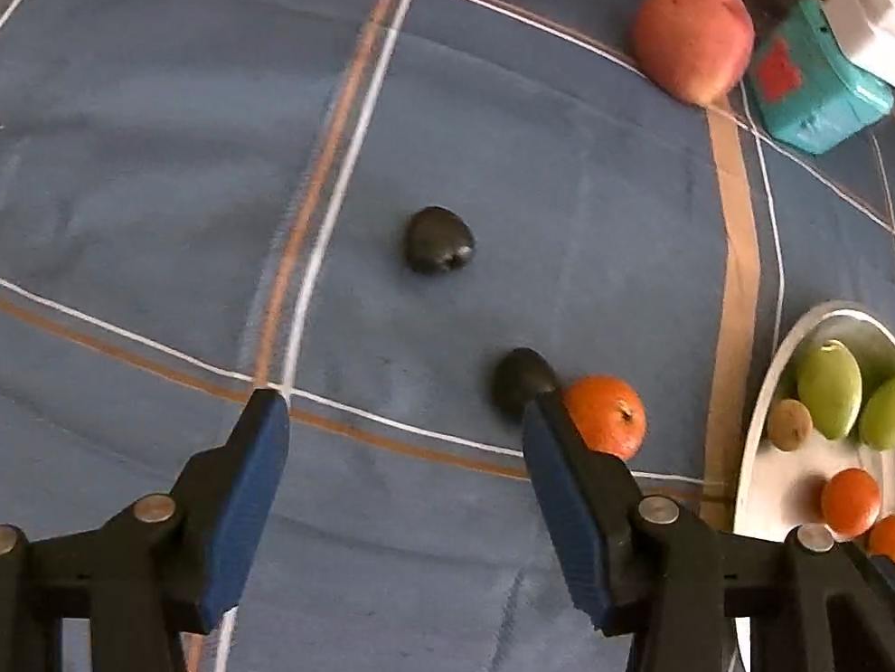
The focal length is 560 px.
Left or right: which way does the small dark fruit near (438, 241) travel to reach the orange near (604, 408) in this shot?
Right.
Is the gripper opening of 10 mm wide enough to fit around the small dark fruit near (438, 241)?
No.
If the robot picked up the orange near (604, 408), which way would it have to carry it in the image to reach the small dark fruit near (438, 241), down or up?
Up.
